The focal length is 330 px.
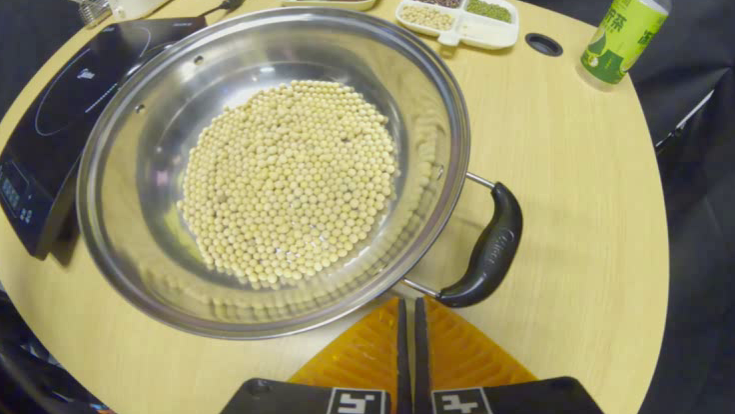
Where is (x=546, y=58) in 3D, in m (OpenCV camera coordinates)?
(0.228, -0.214, 0.324)

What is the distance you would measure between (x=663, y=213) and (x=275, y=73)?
412 millimetres

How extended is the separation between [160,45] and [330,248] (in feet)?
1.10

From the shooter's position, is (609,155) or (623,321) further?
(609,155)

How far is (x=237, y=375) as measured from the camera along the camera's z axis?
0.614ft

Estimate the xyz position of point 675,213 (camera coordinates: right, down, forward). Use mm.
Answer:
(771, 47, 534)

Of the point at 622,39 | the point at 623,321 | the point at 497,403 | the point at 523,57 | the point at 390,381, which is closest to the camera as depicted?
the point at 497,403

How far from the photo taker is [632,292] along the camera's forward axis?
0.649 ft

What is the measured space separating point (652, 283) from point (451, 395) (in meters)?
0.27

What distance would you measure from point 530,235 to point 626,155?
0.17 m

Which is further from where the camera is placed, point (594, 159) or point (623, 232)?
point (594, 159)

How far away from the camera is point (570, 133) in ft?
0.89

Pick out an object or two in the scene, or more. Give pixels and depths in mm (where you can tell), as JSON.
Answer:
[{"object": "green bottle", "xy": [623, 24], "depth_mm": 205}, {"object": "steel pot", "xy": [164, 140], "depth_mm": 228}, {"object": "plate", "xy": [334, 4]}, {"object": "black induction cooktop", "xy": [55, 110]}]

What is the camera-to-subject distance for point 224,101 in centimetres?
24.9

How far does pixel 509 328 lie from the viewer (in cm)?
19.9

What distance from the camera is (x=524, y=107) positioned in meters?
0.29

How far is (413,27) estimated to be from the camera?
0.33 m

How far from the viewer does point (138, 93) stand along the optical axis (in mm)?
200
